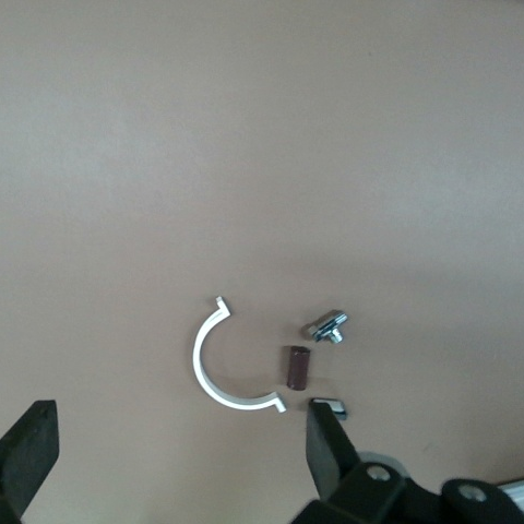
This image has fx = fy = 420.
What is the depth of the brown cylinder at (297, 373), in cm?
63.0
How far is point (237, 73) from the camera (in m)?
0.59
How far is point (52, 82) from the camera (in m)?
0.60
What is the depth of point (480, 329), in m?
0.64
